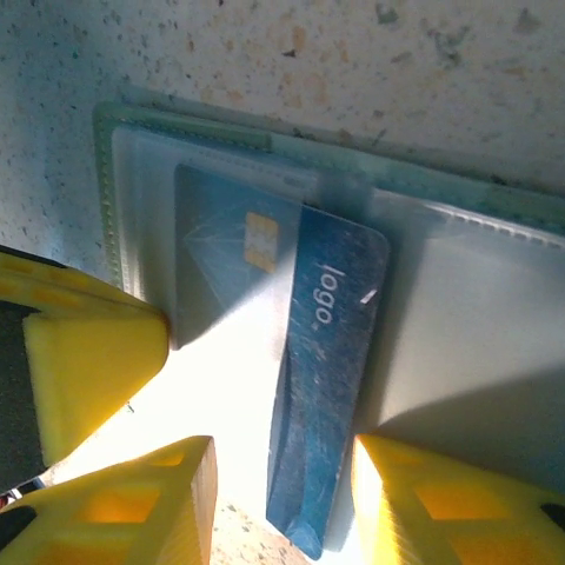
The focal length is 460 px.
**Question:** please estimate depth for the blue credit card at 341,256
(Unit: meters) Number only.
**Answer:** 0.09

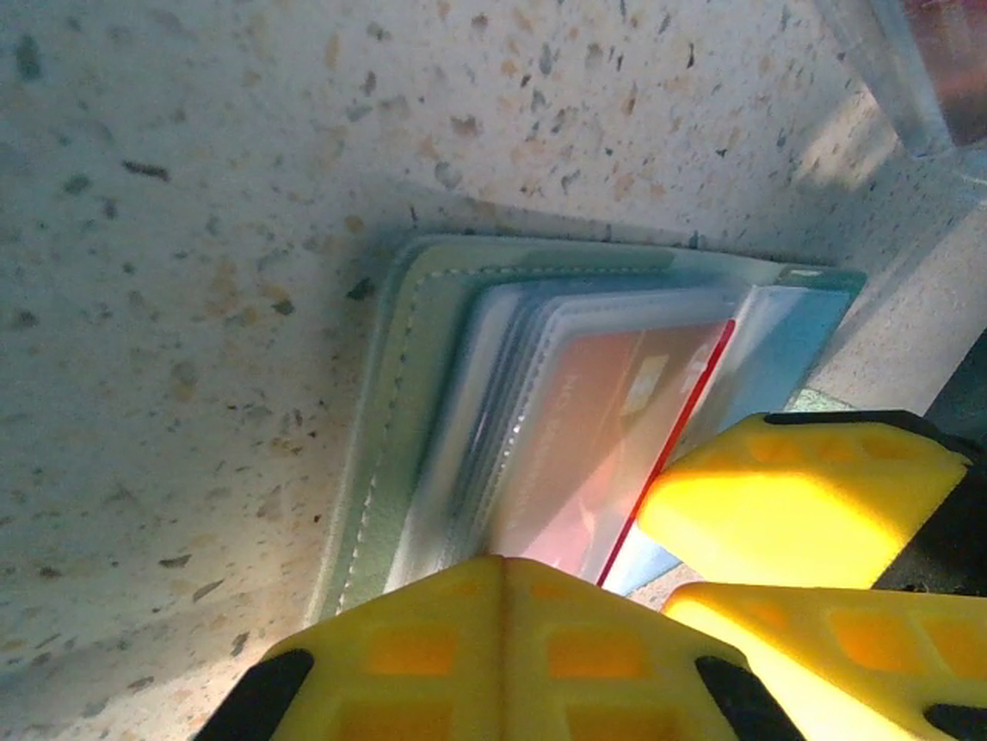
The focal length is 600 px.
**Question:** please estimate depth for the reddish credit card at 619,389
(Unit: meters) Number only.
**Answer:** 0.09

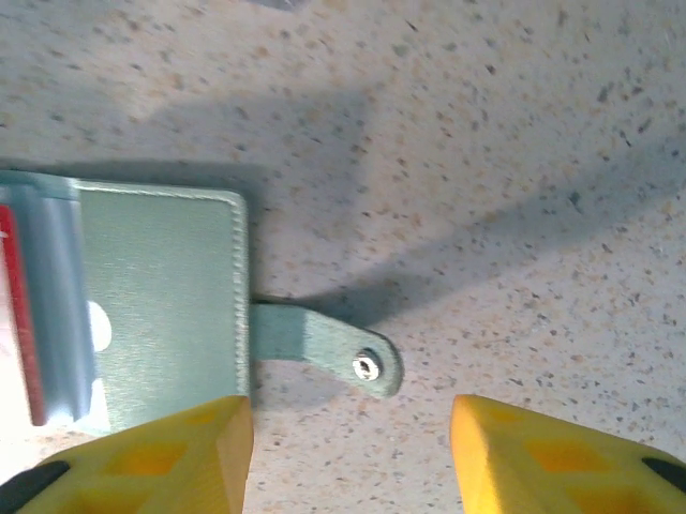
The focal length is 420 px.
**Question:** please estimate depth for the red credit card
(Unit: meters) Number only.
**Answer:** 0.14

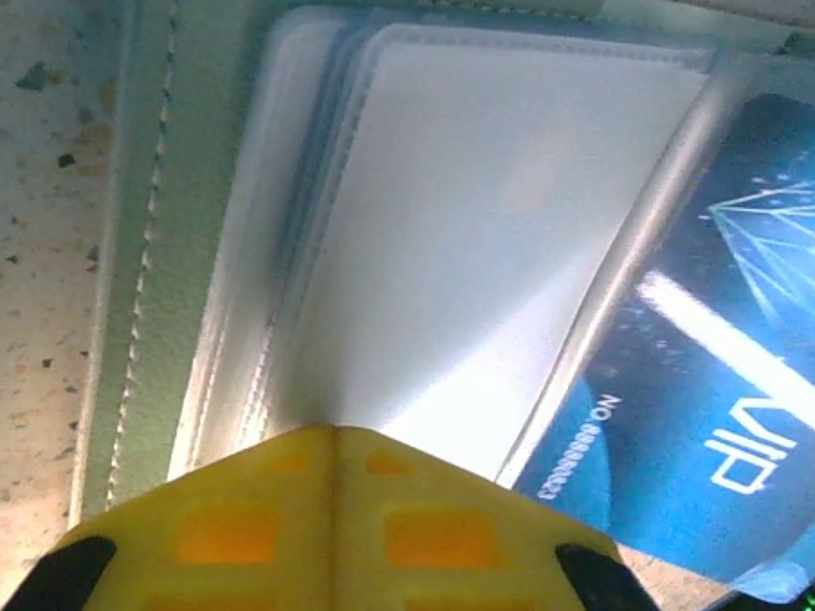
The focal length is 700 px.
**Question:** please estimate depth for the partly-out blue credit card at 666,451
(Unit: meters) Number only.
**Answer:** 0.12

